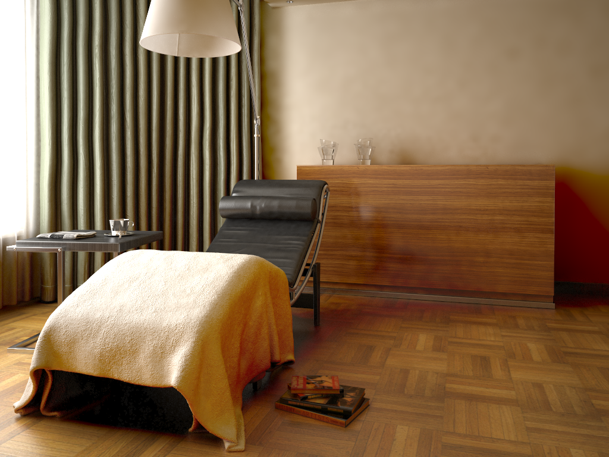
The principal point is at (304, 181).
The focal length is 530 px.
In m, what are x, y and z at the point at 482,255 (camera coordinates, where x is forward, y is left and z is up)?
(3.37, -1.14, -0.48)

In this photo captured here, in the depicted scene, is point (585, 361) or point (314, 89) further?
point (314, 89)

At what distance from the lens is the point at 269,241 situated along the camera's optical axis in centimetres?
288

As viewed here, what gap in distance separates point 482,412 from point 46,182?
111 inches

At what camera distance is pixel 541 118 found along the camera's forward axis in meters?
3.67

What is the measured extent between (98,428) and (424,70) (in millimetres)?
3129

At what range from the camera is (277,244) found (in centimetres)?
284

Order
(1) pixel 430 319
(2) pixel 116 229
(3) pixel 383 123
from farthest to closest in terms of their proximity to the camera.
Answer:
1. (3) pixel 383 123
2. (1) pixel 430 319
3. (2) pixel 116 229

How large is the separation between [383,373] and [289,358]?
1.32 ft

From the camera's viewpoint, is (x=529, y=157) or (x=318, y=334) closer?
(x=318, y=334)

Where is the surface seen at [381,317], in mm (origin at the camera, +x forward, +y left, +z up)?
(3062, -449, -794)

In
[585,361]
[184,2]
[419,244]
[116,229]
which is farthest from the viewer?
[419,244]

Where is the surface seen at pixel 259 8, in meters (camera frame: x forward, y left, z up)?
(4.02, 0.34, 1.32)

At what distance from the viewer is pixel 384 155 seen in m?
3.98

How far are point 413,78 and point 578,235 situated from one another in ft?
5.23

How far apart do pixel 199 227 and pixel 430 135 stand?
183cm

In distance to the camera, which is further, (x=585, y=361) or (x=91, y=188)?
(x=91, y=188)

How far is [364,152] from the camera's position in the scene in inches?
145

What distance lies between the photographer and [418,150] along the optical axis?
3.91m

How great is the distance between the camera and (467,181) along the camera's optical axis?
3390 millimetres

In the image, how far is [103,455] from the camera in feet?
5.10

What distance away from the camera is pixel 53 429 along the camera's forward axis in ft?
5.61

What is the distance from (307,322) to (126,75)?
202 centimetres
